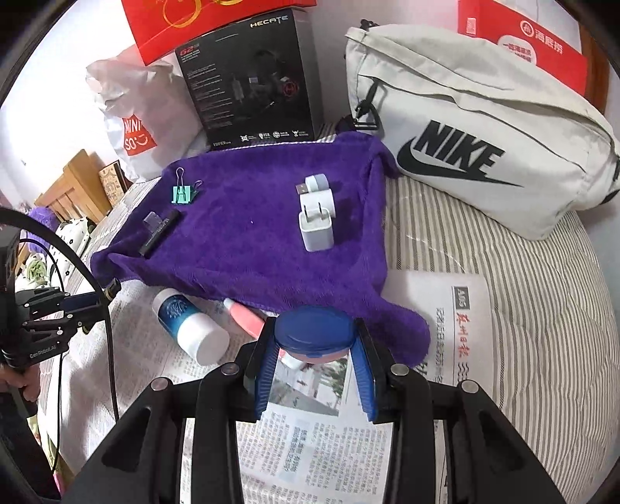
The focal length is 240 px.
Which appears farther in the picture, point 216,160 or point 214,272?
point 216,160

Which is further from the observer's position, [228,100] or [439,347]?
[228,100]

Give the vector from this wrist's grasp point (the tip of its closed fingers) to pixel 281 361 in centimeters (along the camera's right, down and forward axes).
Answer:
(-2.7, 3.9, 4.0)

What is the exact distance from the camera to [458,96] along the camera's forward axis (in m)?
0.166

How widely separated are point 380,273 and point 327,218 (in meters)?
0.072

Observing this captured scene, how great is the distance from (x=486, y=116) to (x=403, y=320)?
0.209 m

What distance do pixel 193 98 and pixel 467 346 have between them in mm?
511

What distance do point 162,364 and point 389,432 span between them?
0.201m

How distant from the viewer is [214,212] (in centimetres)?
27.8

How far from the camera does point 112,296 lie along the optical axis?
0.183 m

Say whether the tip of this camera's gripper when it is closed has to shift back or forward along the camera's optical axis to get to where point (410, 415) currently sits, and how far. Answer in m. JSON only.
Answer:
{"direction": "back", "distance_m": 0.074}

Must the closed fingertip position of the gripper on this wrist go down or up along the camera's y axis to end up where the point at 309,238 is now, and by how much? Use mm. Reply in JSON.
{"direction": "up", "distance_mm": 58}

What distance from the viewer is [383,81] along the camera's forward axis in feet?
0.645

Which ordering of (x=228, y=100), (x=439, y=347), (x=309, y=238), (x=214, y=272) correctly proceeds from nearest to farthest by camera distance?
(x=439, y=347) → (x=214, y=272) → (x=309, y=238) → (x=228, y=100)

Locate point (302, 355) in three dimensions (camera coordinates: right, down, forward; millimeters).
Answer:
(-6, 42, 103)

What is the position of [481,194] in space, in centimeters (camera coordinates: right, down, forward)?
(17.8, -7.4, 20.1)

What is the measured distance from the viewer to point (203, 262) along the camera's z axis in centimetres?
23.2

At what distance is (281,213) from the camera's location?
25.7cm

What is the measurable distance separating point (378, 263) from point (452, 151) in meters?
0.149

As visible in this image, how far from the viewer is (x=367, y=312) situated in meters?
0.149

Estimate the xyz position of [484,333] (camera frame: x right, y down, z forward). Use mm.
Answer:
(132, 55, 146)

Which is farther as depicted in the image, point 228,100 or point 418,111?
point 228,100

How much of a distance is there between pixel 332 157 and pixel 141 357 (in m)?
0.318

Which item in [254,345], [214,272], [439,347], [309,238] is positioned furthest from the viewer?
[309,238]

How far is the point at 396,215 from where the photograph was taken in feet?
0.788

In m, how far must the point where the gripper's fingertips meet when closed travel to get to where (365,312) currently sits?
0.038

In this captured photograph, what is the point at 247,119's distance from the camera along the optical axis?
1.119ft
